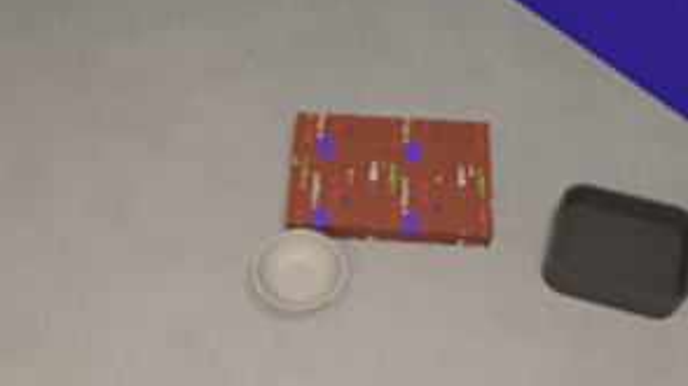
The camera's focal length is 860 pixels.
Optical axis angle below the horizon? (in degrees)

56

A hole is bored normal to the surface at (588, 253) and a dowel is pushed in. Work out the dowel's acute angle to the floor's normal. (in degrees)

0

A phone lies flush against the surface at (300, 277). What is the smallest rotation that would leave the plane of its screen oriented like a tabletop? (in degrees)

0

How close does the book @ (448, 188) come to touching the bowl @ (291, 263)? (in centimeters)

0.9

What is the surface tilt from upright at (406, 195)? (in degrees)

90

